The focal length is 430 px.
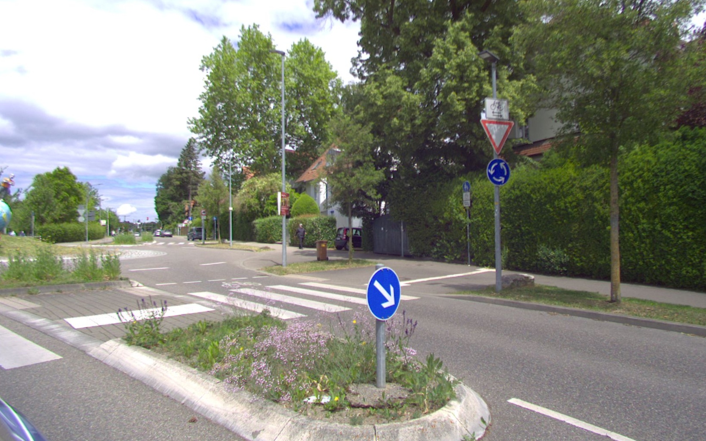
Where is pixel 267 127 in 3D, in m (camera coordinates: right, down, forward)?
(-9.48, -10.12, 48.19)

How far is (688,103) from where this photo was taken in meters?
6.39

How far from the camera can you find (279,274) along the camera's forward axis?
46.9 ft

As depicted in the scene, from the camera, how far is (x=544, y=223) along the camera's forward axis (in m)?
13.4

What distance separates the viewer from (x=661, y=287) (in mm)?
10326

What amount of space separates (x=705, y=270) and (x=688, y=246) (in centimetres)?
61

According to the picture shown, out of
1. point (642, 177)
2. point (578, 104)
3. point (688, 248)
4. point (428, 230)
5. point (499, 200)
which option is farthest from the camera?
point (428, 230)

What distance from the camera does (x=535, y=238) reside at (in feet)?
45.4

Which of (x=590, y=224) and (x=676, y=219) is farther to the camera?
(x=590, y=224)

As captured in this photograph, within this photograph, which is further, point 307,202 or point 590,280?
point 307,202

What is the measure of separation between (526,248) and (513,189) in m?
2.05

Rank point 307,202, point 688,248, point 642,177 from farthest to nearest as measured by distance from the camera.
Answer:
point 307,202
point 642,177
point 688,248

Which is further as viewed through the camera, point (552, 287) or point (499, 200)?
point (499, 200)

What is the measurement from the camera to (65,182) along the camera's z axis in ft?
177

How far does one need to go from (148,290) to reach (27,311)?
3.02 metres

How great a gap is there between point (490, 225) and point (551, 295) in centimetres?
623

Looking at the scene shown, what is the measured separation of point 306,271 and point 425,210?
6336 millimetres

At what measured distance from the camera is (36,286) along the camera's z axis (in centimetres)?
1019

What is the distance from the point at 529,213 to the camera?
13972mm

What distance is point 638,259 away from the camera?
10.8m

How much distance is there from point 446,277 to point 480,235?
145 inches

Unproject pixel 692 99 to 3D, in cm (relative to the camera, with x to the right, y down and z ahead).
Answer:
(510, -178, 630)

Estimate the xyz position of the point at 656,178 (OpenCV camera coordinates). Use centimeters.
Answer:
(758, -102, 1050)
